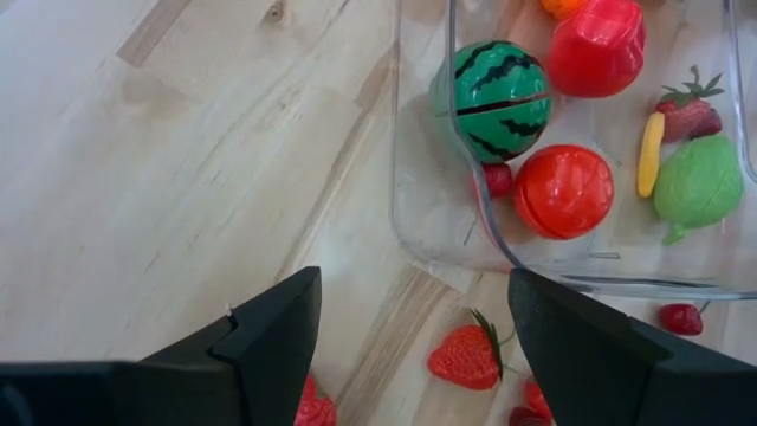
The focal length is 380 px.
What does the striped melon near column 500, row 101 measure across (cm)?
4.7 centimeters
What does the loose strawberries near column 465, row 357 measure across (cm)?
3.2 centimeters
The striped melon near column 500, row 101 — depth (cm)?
18.2 centimeters
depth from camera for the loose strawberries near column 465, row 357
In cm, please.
19.5 centimeters
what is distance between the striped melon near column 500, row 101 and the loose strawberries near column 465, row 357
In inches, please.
5.1 inches
